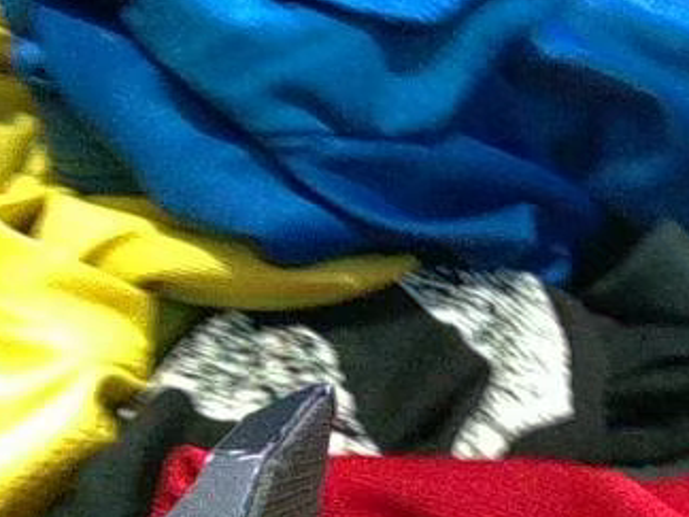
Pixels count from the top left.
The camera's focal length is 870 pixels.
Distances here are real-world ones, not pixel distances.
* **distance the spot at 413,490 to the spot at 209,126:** 3.8 in
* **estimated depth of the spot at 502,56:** 8.0 in
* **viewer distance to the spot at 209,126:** 8.2 in
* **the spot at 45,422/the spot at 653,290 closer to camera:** The spot at 45,422
